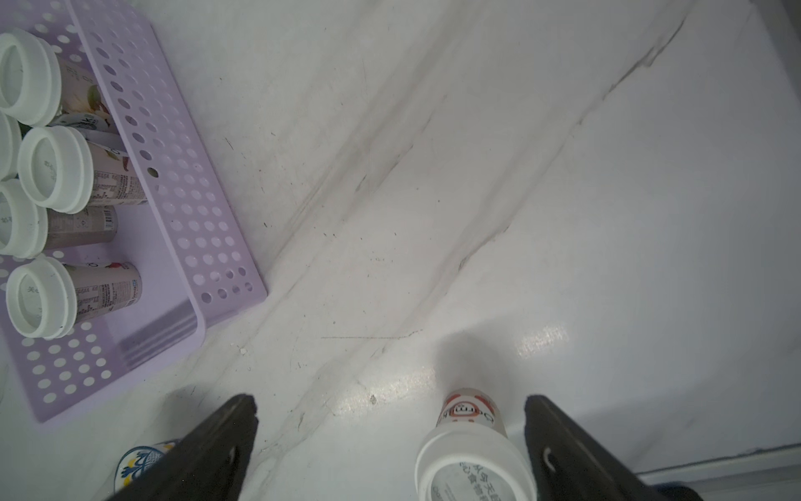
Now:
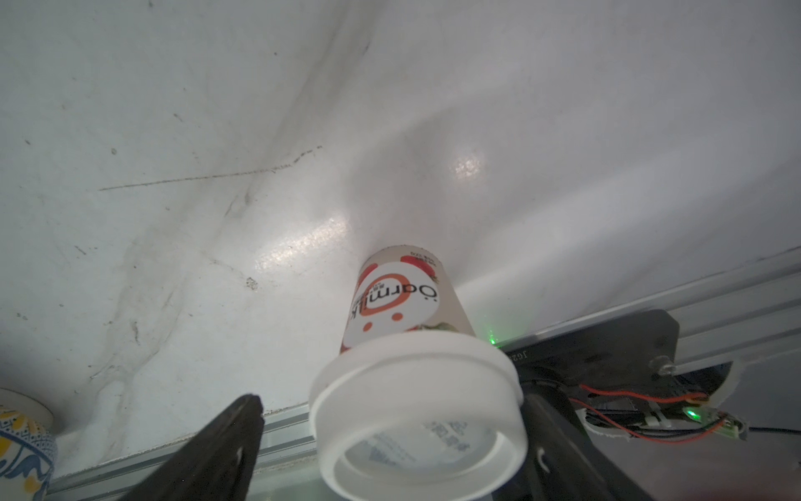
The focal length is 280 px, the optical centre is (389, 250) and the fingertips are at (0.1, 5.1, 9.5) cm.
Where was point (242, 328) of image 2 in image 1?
[359, 430]
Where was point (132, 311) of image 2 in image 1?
[305, 406]
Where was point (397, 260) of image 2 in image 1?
[472, 396]
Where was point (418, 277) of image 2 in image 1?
[483, 408]
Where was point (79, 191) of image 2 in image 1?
[313, 337]
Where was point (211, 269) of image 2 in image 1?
[354, 386]
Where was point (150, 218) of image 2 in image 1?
[336, 354]
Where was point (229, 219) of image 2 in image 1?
[371, 359]
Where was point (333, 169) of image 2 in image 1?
[427, 342]
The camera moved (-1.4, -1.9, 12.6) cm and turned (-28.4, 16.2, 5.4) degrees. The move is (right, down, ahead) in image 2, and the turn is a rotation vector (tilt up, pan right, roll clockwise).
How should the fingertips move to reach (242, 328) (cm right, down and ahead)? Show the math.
Match in image 1: (359, 430)
Lens distortion: small, but non-square pixels can throw off triangulation
Estimated depth ≈ 16.3 cm
Right of the camera ≈ -8.6 cm
Down from the camera ≈ 4.2 cm
From the fingertips = (right, down, depth) - fingertips = (-8.6, 4.2, 16.3) - (0.1, 5.1, 9.5) = (-8.7, -0.9, 6.8) cm
Between the fingers? no
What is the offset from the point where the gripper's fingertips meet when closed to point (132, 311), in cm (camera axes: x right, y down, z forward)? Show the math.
Match in image 1: (305, 406)
Lens distortion: small
Without the rotation = (305, 406) rotated by (28.4, -16.2, -5.4) degrees = (236, 272)
Shift in x = 236 - 132 = 104 px
Pixels from centre = 236 - 389 = -153 px
Depth = (focal length * move right - pixels from centre * move ahead) / shift = (280 * (-1.4) - (-153) * 12.6) / 104 = (-392 - (-1927.8)) / 104 = 1535.8 / 104 = 14.8 cm
Right of the camera ≈ -13.6 cm
Down from the camera ≈ 3.0 cm
From the fingertips = (right, down, depth) - fingertips = (-13.6, 3.0, 14.8) - (0.1, 5.1, 9.5) = (-13.7, -2.1, 5.3) cm
Between the fingers? no
